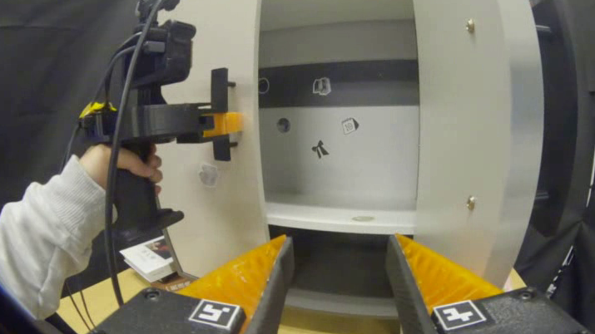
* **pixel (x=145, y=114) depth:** 8 in
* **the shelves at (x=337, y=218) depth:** 17 in
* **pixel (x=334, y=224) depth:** 16 in
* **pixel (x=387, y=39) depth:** 20 in
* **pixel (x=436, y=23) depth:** 6 in
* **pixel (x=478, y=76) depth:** 4 in
